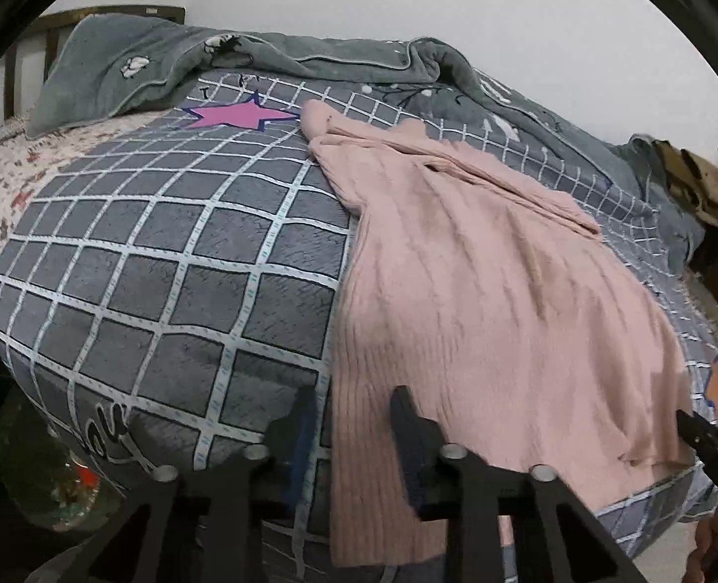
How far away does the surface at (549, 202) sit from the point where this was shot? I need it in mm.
It's about 300 millimeters away.
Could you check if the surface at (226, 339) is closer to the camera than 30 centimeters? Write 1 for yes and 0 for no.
1
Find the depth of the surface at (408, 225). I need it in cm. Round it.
I'd estimate 17 centimeters.
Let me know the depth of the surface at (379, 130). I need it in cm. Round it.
Close to 29 centimeters.
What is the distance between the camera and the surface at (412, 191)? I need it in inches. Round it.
It's 8 inches away.
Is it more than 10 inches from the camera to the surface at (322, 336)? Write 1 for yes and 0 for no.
0
